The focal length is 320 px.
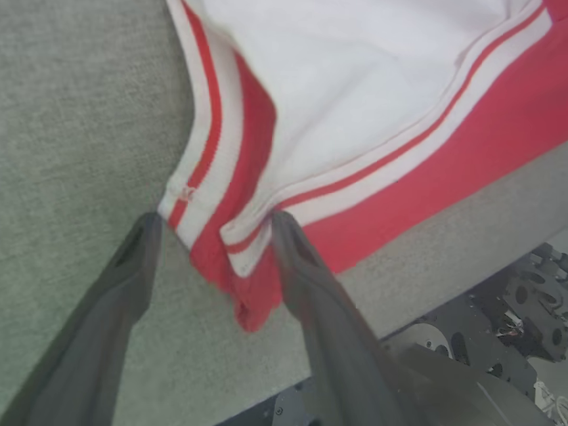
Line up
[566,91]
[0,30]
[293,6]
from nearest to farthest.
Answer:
[0,30] < [293,6] < [566,91]

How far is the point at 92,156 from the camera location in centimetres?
8.8

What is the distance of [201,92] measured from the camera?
0.100 m

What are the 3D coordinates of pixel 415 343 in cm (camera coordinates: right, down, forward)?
(16.9, 16.9, 45.2)

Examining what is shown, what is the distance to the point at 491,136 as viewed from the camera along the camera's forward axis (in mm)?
164

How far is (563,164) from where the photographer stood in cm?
19.7

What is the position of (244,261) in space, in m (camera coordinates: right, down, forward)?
(-0.014, 0.017, 0.114)

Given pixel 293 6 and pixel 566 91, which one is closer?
pixel 293 6

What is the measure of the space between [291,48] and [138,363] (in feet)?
0.399

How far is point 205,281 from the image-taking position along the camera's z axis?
115 mm

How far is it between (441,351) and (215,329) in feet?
1.480

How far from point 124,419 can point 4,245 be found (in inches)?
3.00

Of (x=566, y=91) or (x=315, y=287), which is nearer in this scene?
(x=315, y=287)

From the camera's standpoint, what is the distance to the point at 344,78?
0.390 ft

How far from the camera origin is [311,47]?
0.112 m

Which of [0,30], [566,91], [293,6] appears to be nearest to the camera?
[0,30]

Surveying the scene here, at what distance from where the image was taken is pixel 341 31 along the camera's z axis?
120 mm

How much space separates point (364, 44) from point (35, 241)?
0.433ft

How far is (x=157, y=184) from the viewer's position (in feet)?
0.323

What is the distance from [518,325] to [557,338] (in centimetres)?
6.8

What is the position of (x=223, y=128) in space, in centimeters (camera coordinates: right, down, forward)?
(-2.0, -2.9, 10.6)

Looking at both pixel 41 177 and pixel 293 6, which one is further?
pixel 293 6

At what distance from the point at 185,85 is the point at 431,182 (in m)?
0.113
